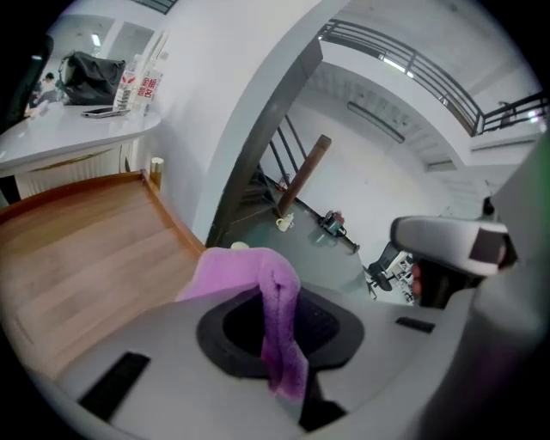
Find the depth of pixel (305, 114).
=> 2546mm
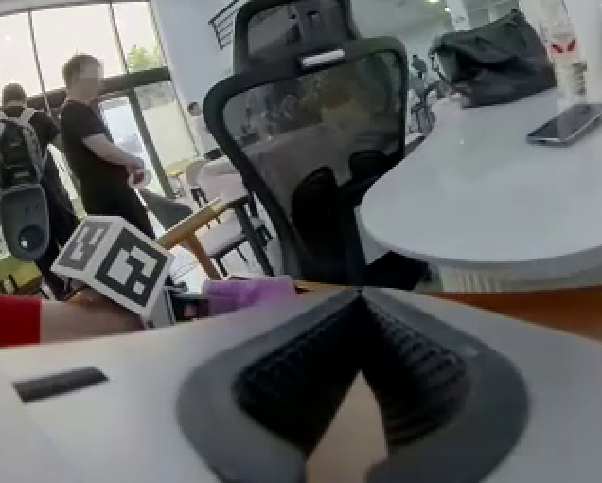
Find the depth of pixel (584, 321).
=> 180mm
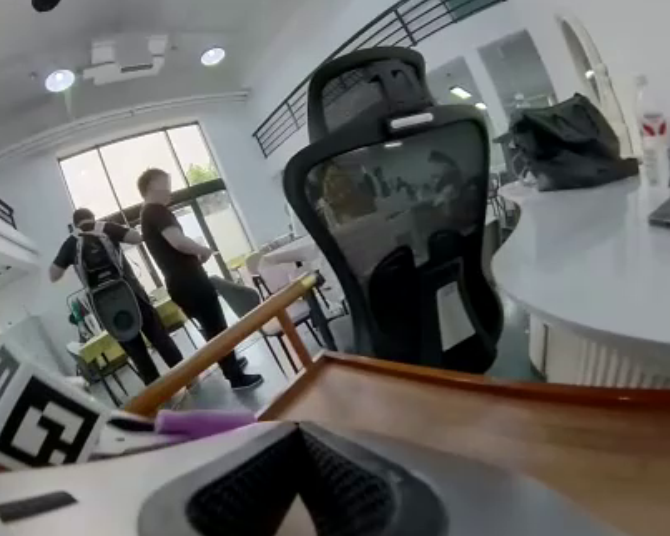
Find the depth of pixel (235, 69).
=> 4654mm
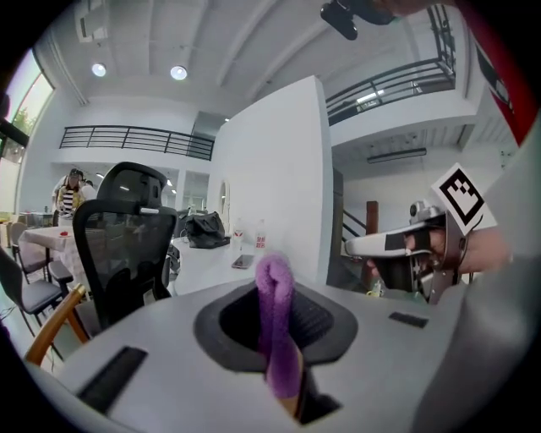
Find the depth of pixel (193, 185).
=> 3562mm
